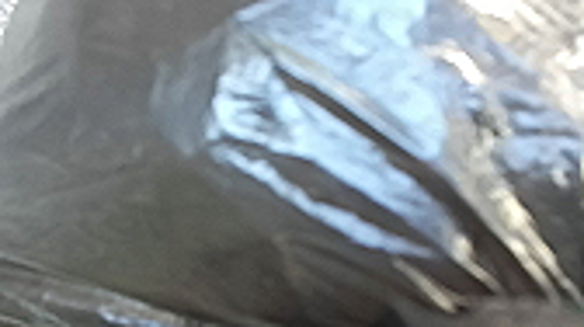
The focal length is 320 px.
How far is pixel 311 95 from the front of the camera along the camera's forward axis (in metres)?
0.104

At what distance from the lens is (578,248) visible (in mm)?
129

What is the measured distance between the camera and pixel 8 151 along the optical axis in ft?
0.434

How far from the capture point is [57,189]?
0.428ft
